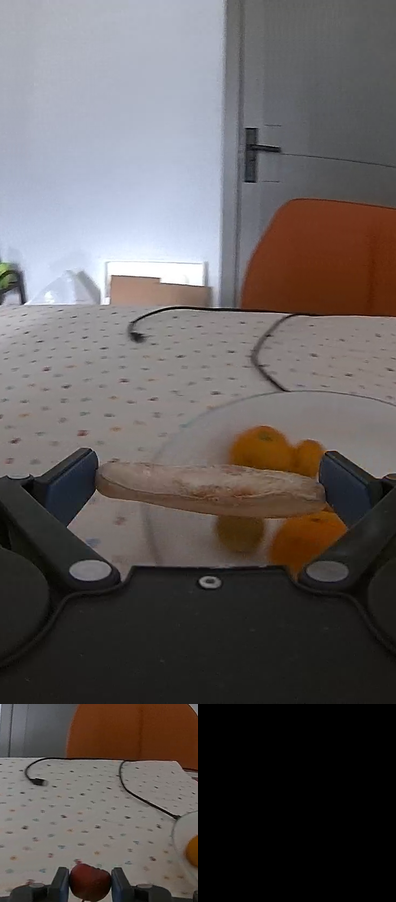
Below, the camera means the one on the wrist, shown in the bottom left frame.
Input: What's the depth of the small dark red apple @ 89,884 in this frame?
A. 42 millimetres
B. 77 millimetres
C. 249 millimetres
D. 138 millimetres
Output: D
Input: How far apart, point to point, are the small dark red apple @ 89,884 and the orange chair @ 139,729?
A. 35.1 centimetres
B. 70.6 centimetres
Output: B
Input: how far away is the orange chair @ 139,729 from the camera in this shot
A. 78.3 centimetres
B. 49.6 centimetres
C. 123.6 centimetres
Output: A
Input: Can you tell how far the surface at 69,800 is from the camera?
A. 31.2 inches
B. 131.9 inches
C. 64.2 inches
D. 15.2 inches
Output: D
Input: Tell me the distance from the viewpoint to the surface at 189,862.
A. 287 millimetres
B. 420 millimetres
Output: A
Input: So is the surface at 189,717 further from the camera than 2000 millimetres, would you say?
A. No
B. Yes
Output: A
